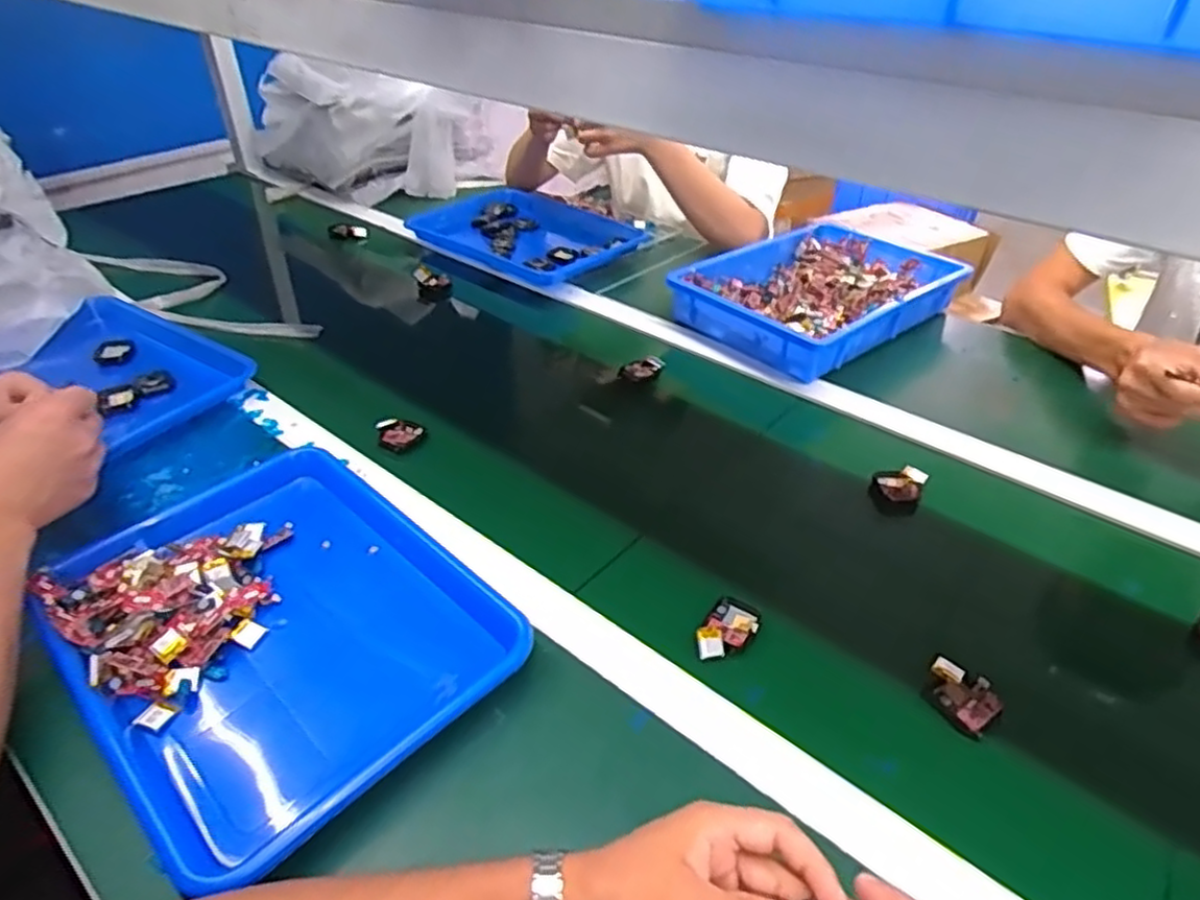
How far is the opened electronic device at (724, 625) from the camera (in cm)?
55.5
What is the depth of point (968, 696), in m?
0.502
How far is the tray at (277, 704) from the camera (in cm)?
53.2
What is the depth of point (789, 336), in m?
0.956
